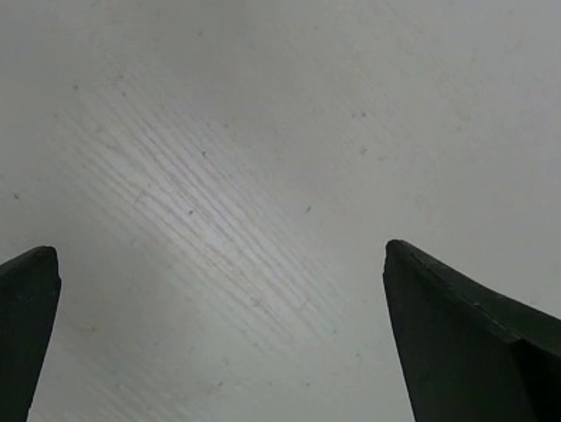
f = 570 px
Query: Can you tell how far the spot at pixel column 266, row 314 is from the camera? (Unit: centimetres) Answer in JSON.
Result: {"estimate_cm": 27.4}
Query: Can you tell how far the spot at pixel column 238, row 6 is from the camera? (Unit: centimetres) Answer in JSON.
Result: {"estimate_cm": 26.8}
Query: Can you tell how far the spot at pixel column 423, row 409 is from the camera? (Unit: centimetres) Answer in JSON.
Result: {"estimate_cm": 12.2}
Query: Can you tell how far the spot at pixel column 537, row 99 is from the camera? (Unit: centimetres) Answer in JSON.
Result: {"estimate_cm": 34.9}
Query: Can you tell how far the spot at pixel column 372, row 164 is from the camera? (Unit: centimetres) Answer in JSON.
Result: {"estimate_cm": 29.9}
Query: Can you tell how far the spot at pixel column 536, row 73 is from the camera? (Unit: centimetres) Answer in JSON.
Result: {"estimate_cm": 34.9}
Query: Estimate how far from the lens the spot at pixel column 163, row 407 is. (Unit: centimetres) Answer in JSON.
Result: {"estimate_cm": 25.3}
